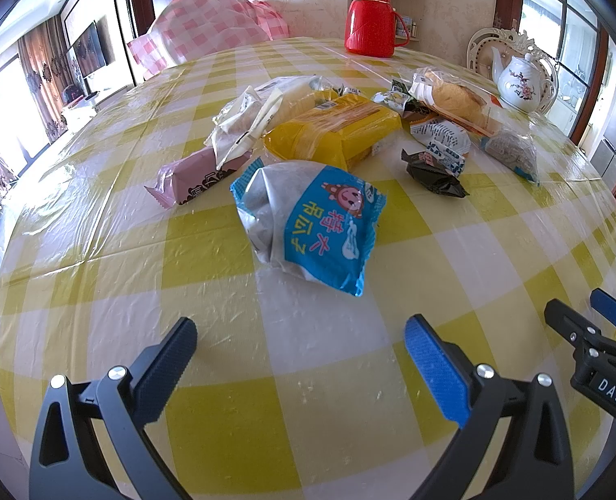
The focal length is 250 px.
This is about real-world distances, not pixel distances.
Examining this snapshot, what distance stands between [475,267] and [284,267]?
119 millimetres

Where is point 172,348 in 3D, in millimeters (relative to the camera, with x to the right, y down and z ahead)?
(-53, 39, 83)

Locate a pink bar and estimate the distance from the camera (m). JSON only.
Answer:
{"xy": [198, 177], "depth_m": 0.157}

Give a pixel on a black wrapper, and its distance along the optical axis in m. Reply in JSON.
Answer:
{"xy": [434, 172], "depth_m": 0.161}

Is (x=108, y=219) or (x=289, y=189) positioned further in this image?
(x=108, y=219)

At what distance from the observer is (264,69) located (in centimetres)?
37.4

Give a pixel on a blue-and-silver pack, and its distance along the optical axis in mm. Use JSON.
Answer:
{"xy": [309, 222], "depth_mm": 110}

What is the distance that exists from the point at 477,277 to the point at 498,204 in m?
0.09

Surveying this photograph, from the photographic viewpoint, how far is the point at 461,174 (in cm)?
18.8

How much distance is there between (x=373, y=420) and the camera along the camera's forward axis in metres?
0.09

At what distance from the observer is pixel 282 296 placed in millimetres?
123

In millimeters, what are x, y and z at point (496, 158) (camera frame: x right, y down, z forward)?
(218, -105, 214)

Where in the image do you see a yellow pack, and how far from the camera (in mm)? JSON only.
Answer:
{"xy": [335, 129], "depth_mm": 152}

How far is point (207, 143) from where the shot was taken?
187 mm

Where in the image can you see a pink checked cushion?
(208, 26)

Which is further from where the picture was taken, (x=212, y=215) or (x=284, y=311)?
(x=212, y=215)

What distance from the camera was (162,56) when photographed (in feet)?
2.22

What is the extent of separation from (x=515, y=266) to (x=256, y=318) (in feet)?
0.57

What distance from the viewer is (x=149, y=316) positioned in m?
0.11

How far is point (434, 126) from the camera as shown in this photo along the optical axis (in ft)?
0.65

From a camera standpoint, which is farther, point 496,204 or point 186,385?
point 496,204

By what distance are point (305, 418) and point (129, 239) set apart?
0.513 feet

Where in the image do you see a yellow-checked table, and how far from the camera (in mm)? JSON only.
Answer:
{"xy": [220, 408], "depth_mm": 90}
